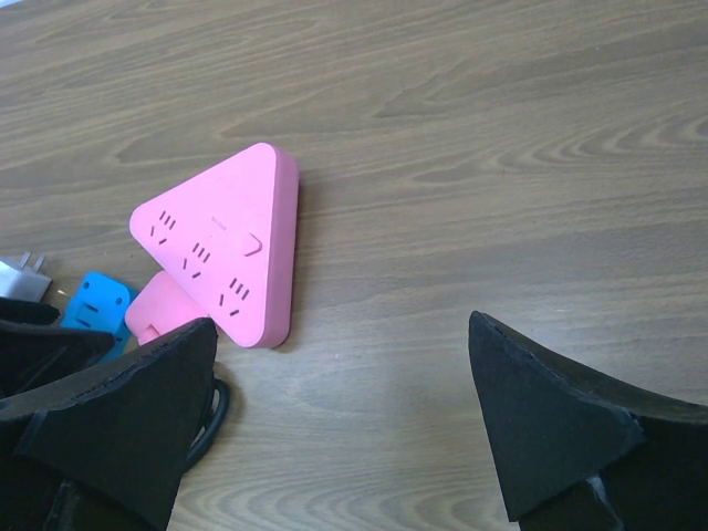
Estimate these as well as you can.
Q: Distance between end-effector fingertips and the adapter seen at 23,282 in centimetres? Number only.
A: 33.0
